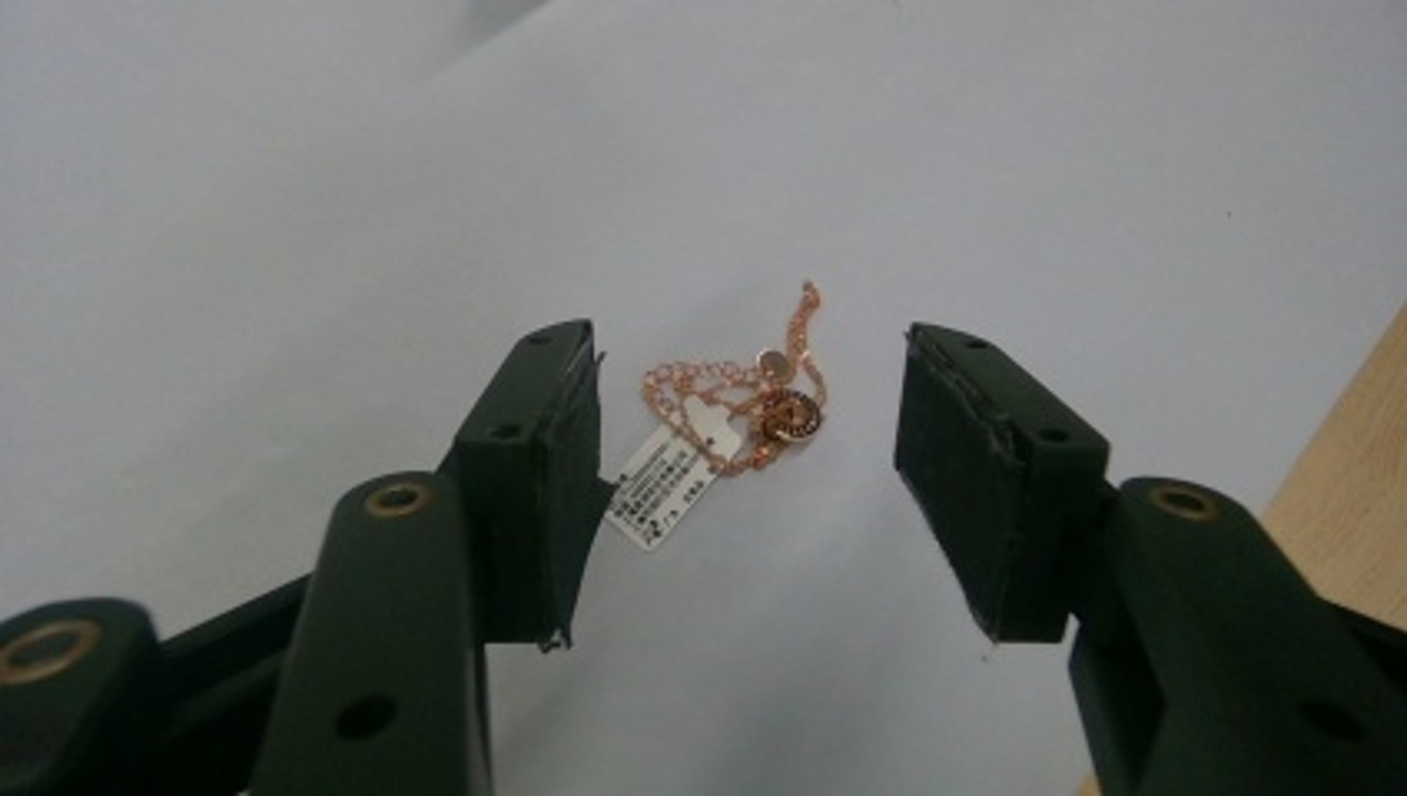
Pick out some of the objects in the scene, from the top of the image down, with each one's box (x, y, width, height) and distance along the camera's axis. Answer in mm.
rose gold chain bracelet: [640, 282, 186, 196], 153 mm
white paper tag: [607, 395, 136, 156], 145 mm

